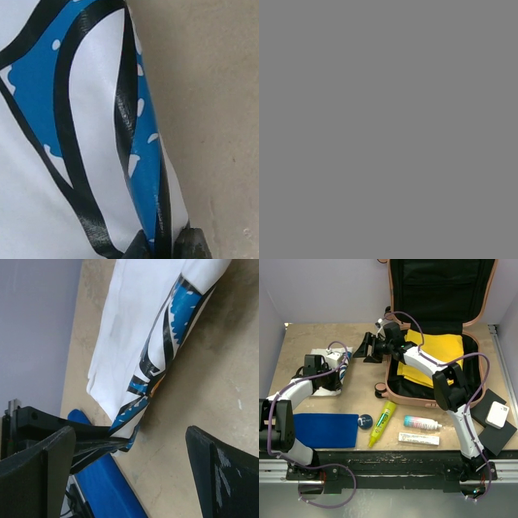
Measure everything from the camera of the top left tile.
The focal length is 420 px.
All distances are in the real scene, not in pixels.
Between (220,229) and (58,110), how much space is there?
95mm

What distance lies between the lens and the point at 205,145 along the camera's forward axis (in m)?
0.192

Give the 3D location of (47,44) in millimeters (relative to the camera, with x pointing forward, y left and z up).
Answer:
(147, 26, 27)

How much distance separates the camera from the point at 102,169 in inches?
5.74

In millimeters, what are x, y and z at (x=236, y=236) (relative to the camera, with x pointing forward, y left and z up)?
(192, -51, -51)

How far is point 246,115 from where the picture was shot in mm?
192

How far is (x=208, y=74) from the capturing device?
192mm

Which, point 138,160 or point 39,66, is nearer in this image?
point 138,160

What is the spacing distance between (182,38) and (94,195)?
0.084 m

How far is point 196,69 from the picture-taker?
0.192 meters

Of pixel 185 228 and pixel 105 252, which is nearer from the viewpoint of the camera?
pixel 185 228

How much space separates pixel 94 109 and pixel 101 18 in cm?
2.8

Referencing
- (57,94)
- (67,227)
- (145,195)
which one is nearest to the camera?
(145,195)

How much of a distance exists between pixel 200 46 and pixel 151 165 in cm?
8.5

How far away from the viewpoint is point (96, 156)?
146mm

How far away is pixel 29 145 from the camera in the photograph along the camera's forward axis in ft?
0.555

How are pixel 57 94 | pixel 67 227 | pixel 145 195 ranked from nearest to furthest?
1. pixel 145 195
2. pixel 57 94
3. pixel 67 227

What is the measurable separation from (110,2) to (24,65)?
4.0 cm

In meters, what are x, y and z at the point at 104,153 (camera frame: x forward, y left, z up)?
(0.142, 0.008, -0.008)

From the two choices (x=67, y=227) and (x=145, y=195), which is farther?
(x=67, y=227)

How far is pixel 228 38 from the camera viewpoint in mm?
192

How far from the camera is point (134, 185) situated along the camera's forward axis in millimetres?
128
